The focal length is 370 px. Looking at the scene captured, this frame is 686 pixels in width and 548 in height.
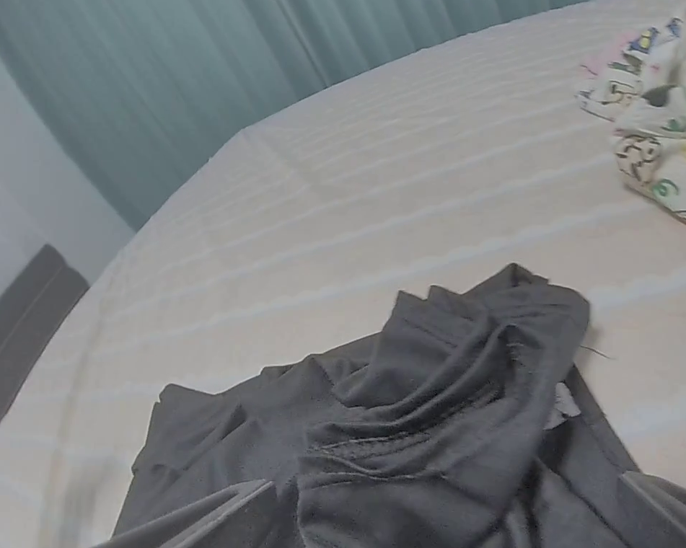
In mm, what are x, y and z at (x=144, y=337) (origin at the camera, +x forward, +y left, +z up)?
(463, 255, -76)

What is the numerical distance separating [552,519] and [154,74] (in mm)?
2136

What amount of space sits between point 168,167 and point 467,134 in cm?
199.7

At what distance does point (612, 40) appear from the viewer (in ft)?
1.59

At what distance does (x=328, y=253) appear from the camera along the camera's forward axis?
373mm

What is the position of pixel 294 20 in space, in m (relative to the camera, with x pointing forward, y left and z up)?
(1.411, 0.241, 1.032)

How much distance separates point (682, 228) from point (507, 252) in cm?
12.4

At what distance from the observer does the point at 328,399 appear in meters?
0.20

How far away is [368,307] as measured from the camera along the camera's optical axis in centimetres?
28.3

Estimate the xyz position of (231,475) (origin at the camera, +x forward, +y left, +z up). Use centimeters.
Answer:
(18.8, 6.4, -10.6)

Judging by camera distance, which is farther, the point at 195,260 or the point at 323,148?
the point at 323,148

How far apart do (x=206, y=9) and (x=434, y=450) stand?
74.00 inches

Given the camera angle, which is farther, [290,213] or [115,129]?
[115,129]

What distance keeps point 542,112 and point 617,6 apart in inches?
28.79

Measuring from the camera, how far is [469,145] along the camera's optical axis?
15.86 inches

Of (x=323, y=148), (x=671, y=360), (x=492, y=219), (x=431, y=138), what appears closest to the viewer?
(x=671, y=360)

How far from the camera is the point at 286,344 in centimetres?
30.2

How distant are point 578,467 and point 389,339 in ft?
0.35

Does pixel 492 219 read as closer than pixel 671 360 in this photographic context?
No

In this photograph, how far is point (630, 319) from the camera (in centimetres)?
16.2

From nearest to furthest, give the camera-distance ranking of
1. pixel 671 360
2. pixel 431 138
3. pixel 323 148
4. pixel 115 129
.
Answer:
pixel 671 360 < pixel 431 138 < pixel 323 148 < pixel 115 129

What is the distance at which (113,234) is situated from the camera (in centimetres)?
227.8

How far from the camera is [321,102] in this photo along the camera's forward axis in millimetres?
1083
